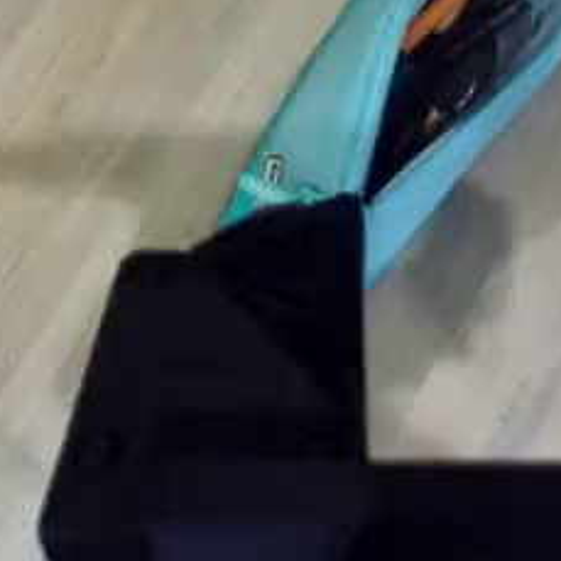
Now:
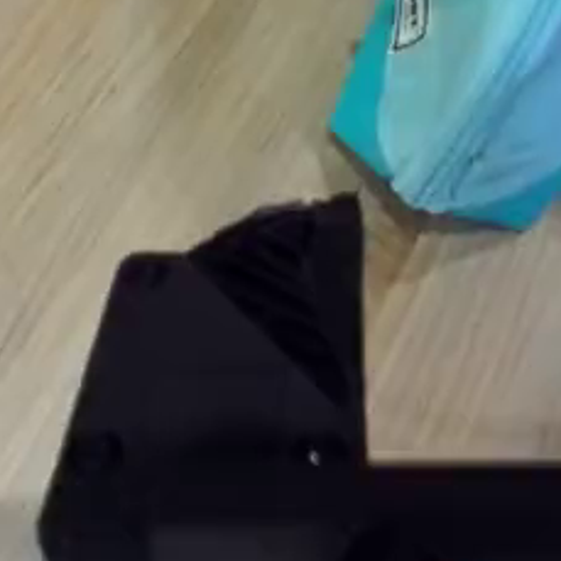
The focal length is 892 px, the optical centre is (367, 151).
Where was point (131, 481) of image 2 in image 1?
on the gripper
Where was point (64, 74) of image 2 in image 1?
[29, 189]
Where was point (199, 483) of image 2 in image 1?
on the gripper
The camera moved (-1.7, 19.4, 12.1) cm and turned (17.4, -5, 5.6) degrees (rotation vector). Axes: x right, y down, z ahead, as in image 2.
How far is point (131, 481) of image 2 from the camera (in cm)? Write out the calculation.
Same point in image 1: it moves with the camera, so can't triangulate
Estimated depth ≈ 12.3 cm
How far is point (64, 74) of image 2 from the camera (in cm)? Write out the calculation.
Same point in image 1: (29, 189)
Lens distortion: small
Without the rotation = (29, 189) rotated by (-17.4, 5, -5.6) degrees = (116, 498)
Parallax in y = 498 - 74 = 424 px
Pixels from centre = 498 - 151 = 347 px
Depth = (focal length × move down - pixels from centre × move ahead) / parallax = (892 × 19.4 - 347 × 12.1) / 424 = (17304.8 - 4198.7) / 424 = 13106.1 / 424 = 30.9 cm
